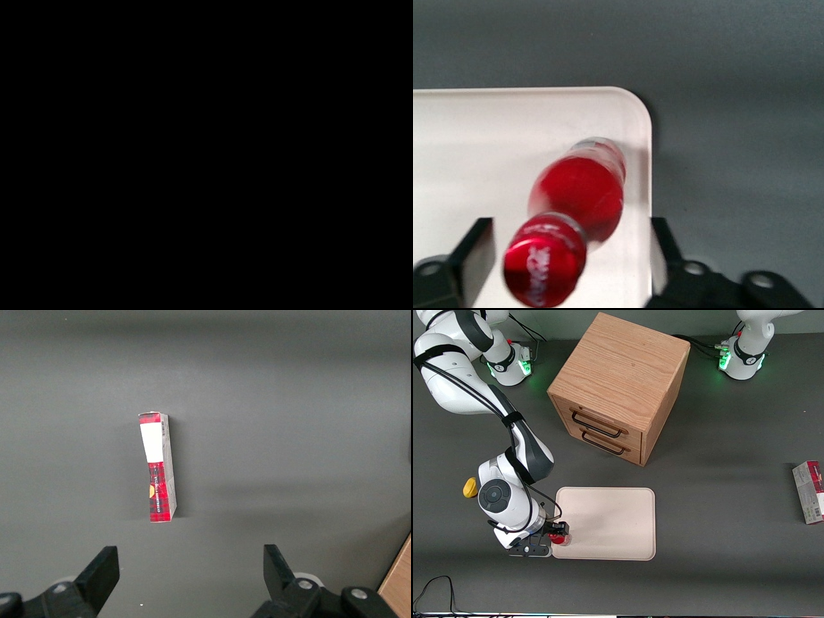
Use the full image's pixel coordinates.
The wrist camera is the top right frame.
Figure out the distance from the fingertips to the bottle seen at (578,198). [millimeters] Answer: Straight-line range from the fingertips to the bottle seen at (578,198): 16 millimeters.
